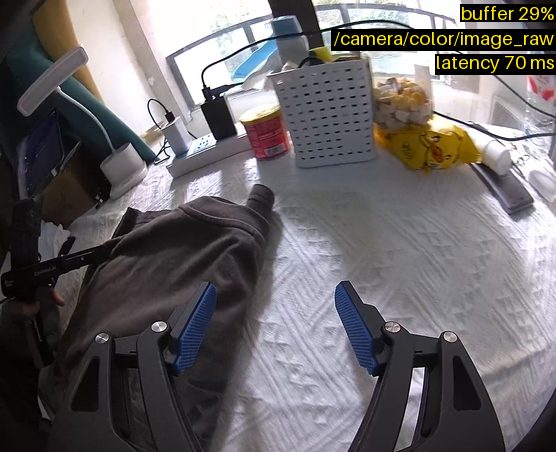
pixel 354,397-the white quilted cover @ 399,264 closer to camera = pixel 354,397
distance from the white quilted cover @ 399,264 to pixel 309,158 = 14.8 centimetres
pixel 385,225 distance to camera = 15.8 centimetres
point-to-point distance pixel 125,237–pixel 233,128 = 21.3 centimetres
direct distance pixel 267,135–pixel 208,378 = 25.3 centimetres
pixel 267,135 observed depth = 24.7 centimetres
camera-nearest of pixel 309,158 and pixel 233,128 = pixel 309,158
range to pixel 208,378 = 10.6 centimetres
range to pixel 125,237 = 20.9 centimetres
